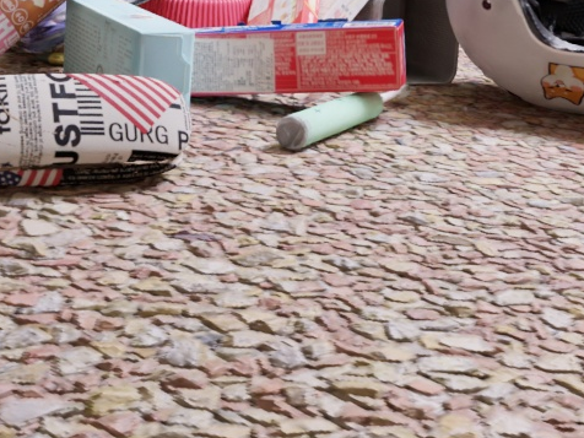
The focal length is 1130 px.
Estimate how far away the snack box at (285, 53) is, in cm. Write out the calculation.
Edges: (192, 60), (404, 55)
Physical span: about 18.1 cm
Span in the image = sqrt((404 - 192)^2 + (60 - 55)^2) = 212 px
Depth = focal length * physical span / span in the image = 1130 * 18.1 / 212 = 96.5 cm
